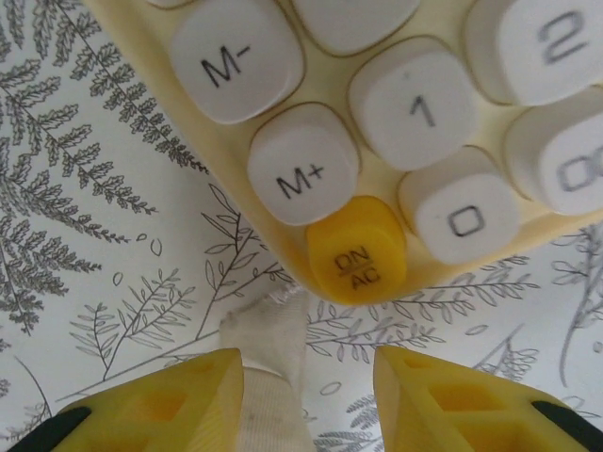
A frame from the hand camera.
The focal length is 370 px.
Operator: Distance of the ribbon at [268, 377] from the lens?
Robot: 10.9 cm.
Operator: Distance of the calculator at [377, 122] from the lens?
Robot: 5.2 cm.
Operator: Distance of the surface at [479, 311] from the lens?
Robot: 9.7 cm.
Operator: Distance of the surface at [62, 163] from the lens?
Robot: 8.5 cm.
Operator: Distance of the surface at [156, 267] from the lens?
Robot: 9.8 cm.
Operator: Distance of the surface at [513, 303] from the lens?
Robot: 9.5 cm.
